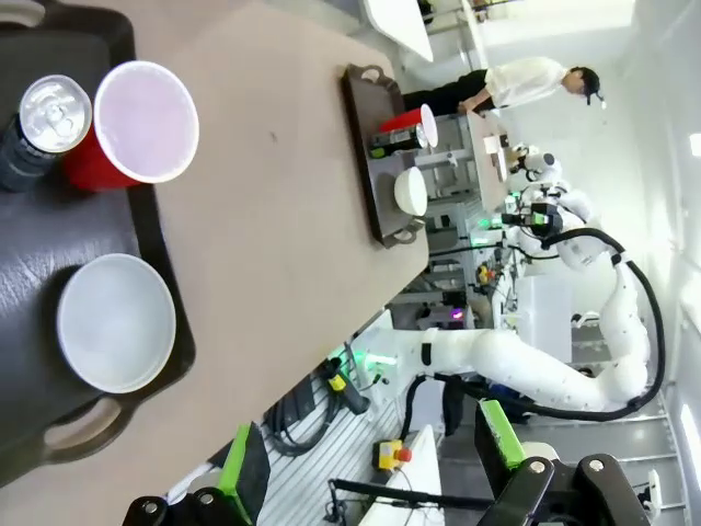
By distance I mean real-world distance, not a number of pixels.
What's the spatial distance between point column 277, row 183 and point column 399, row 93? Looks like 56.2 centimeters.
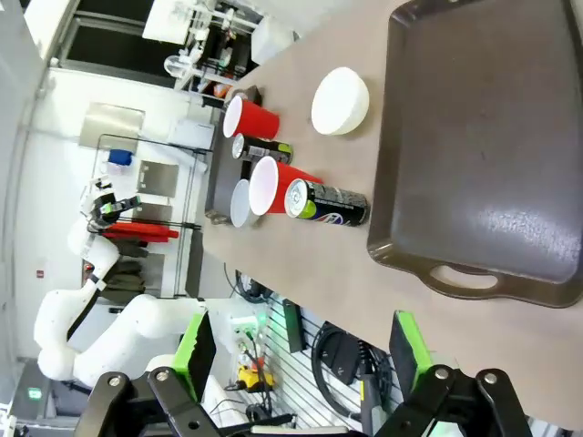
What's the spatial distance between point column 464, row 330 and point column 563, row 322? Looks like 12.0 centimeters.
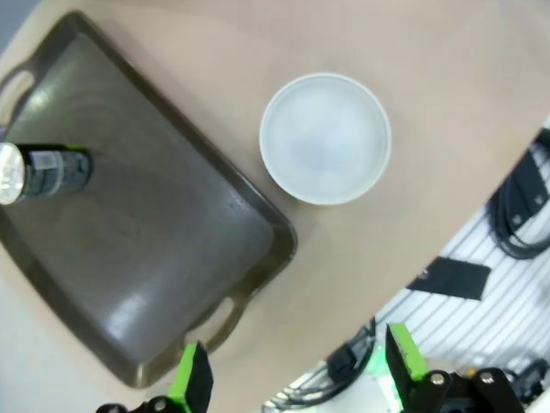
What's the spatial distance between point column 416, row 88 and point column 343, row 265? Looks like 20.2 centimeters.
